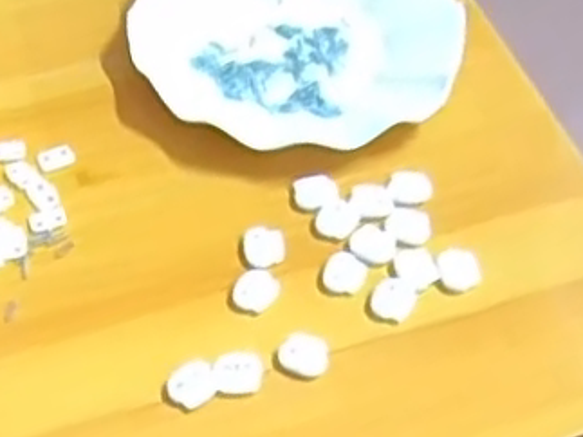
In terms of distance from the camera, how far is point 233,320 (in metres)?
0.507

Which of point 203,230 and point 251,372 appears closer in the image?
point 251,372

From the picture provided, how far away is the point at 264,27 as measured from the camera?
62.7cm

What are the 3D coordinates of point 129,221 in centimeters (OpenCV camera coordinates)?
(-8.5, 0.1, 54.5)

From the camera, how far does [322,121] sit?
0.569 metres

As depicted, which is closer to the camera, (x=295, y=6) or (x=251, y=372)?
(x=251, y=372)

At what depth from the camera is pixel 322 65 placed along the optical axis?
0.611 meters

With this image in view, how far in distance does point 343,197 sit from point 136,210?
10.9 centimetres

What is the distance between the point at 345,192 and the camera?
1.828ft

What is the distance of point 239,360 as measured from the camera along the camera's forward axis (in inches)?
19.19

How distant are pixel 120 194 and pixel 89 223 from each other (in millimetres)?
24

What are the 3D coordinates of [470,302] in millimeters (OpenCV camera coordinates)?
(86, 41, 521)

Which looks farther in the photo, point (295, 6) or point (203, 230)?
point (295, 6)

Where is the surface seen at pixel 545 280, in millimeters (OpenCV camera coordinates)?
(123, 31, 523)

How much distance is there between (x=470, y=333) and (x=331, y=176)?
0.111 m

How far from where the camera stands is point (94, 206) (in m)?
0.548

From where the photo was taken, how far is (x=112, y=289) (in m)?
0.518

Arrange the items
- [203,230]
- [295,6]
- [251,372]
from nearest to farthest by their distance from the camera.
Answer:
[251,372]
[203,230]
[295,6]

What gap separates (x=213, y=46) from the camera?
2.018 feet

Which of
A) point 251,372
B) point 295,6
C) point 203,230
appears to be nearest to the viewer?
point 251,372

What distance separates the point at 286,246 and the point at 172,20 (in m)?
0.164

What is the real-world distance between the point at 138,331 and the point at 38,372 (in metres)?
0.051

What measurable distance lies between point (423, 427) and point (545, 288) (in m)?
0.090
